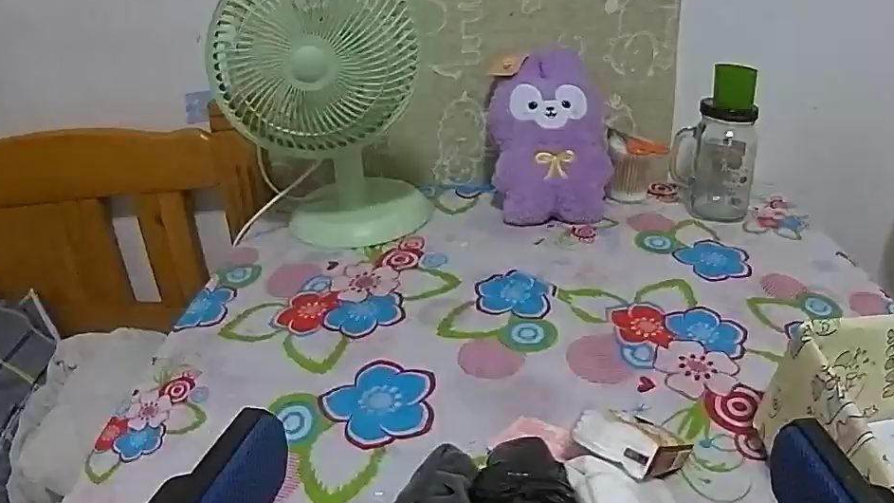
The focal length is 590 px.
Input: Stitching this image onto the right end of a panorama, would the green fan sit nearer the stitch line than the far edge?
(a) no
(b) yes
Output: b
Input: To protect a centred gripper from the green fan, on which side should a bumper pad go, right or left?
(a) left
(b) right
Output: a
